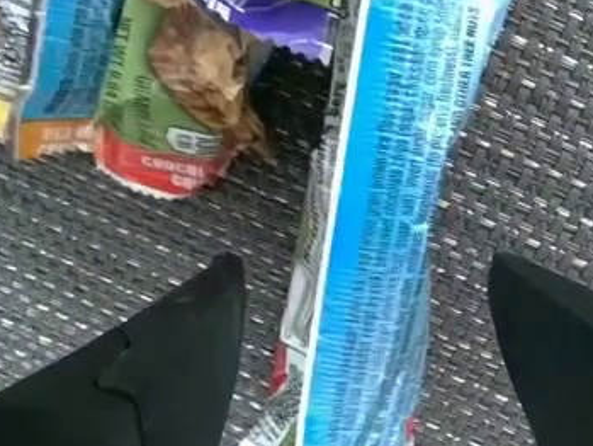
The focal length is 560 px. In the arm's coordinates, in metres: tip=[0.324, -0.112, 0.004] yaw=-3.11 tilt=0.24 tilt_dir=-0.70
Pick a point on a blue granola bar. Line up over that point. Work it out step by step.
Blue granola bar: pixel (383, 228)
Going straight down, the gripper lands at: (381, 284)
Error right in the image ≈ 0.003 m
Error up in the image ≈ 0.018 m
Image right, in the arm's axes = (cos(yaw), sin(yaw)) = (cos(-3.11), sin(-3.11)) = (-1.000, -0.032)
Image up, in the arm's axes = (-sin(yaw), cos(yaw)) = (0.032, -1.000)
Move = error right × image right + error up × image up = 0.003 × (-1.000, -0.032) + 0.018 × (0.032, -1.000) = (-0.002, -0.018) m
Goal = tip + move = (0.324, -0.112) + (-0.002, -0.018) = (0.322, -0.130) m
Distance to move = √((-0.002)² + (-0.018)²) = 0.018 m
Lined up before the move (within 0.02 m)? 0.018 < 0.02, so yes
